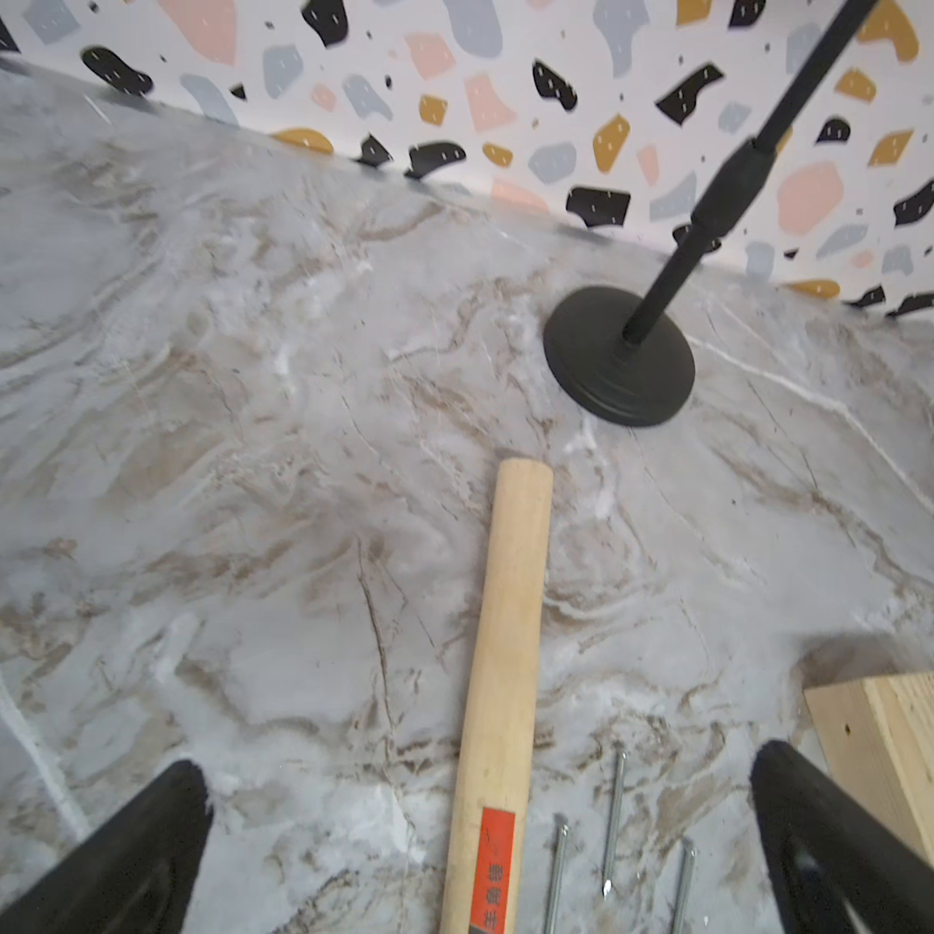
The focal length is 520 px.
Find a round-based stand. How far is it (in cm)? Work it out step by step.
Position in the image: (627, 380)
Endpoints: (555, 309), (681, 405)
Apparent span = sqrt((681 - 555)**2 + (405 - 309)**2) = 158 px
Real span ~ 10.6 cm
Depth = focal length * real span / apparent span = 520 * 10.6 / 158 = 34.9 cm
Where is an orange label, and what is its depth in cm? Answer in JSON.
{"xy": [497, 822], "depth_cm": 21.9}
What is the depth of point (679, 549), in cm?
32.2
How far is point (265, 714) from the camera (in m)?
0.234
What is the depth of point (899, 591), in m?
0.347
